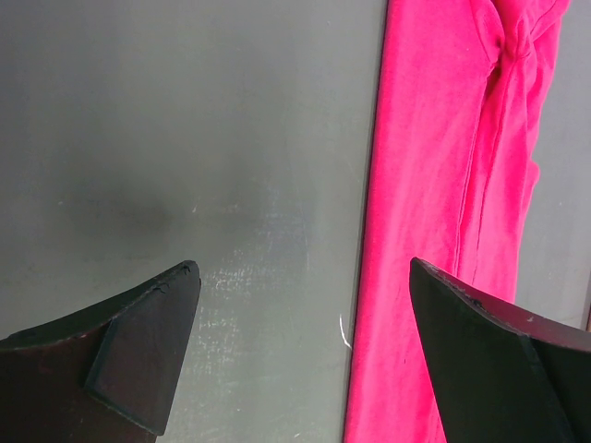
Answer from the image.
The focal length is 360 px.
Operator question: is the red cloth at (x=468, y=65) on the right of the gripper? Return a boolean.
True
Along the approach direction, how far is the red cloth at (x=468, y=65) past the fingertips?
17.5 centimetres.
